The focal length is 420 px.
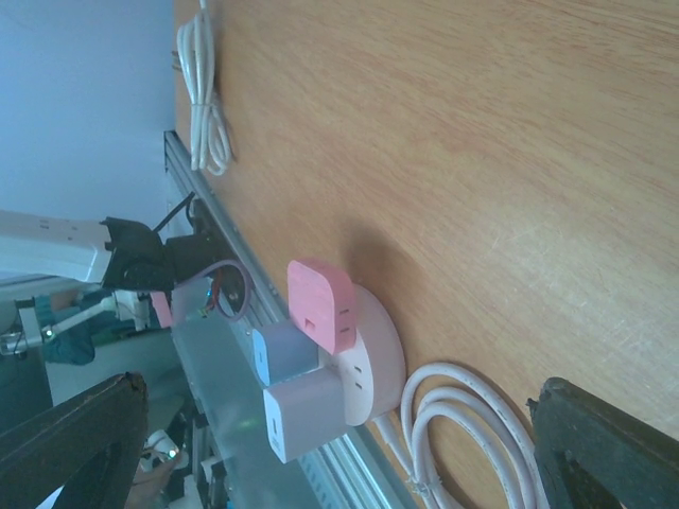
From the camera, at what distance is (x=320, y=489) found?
42.9cm

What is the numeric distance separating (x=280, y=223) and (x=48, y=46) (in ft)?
1.603

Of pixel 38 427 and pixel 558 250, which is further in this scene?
pixel 558 250

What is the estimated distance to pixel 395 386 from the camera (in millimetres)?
276

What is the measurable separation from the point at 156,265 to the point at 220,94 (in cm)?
22.4

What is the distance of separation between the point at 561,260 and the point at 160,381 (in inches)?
126.64

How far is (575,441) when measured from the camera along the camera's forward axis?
0.242 feet

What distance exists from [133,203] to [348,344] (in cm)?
70.2

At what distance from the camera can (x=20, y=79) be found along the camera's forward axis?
0.607m

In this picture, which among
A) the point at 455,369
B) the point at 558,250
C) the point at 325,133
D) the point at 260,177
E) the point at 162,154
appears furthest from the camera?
the point at 162,154

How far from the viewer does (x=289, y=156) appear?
37.3 cm

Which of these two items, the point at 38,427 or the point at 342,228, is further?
the point at 342,228

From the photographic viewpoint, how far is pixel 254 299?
505 millimetres

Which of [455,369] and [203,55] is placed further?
[203,55]

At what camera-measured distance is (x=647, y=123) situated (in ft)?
0.464

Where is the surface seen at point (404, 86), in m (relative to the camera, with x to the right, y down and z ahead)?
(0.039, -0.094, 0.236)

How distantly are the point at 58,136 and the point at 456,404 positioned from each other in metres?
0.741

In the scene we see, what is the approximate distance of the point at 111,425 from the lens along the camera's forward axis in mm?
76

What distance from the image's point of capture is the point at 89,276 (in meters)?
0.491

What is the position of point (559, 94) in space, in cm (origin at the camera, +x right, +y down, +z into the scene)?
(8.9, -6.2, 16.4)

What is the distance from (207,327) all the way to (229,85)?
424 millimetres

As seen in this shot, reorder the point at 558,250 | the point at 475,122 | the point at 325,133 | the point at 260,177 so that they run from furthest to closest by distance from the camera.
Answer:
the point at 260,177 > the point at 325,133 > the point at 475,122 > the point at 558,250

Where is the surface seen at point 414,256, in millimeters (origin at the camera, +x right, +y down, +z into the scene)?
(47, 3, 255)
